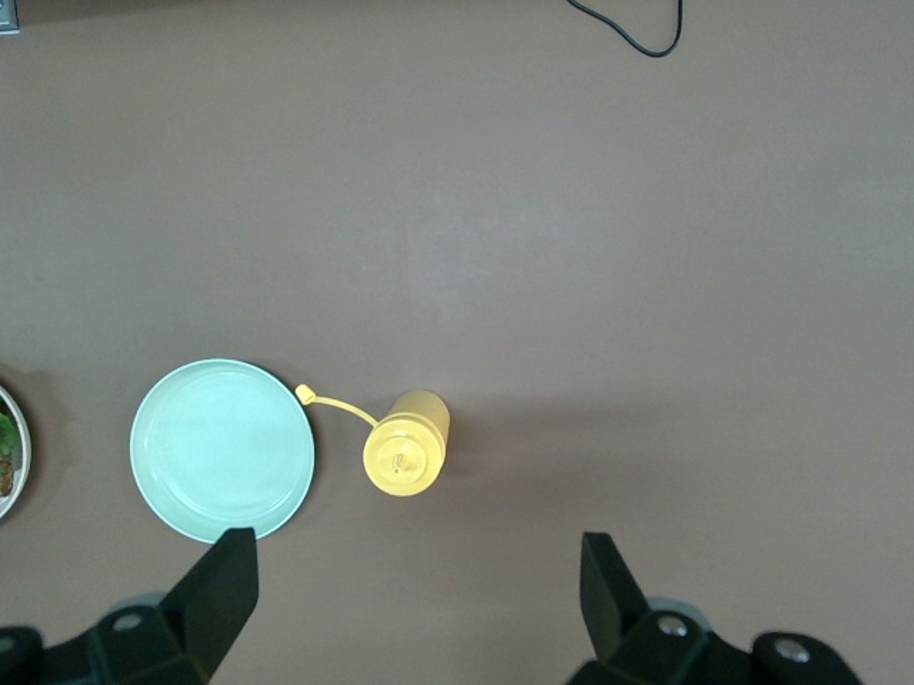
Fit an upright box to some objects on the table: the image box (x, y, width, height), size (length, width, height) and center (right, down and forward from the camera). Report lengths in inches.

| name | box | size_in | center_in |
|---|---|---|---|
| yellow bottle | [296, 385, 154, 112] | [4.9, 2.4, 6.8] | [-2.3, 2.3, 19.9] |

